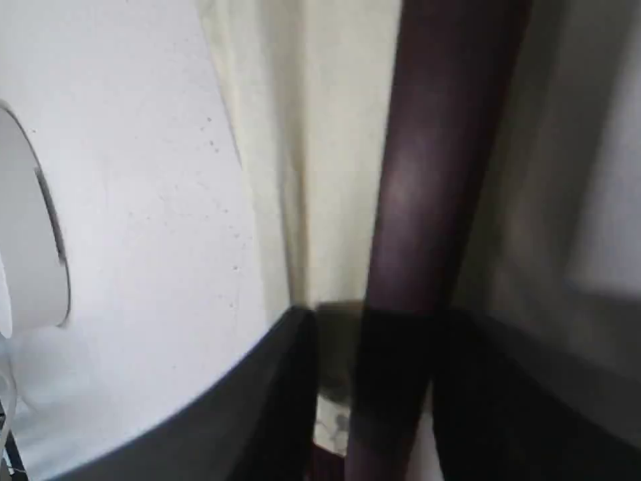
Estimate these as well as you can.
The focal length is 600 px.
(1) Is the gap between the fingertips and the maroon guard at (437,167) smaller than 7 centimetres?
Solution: Yes
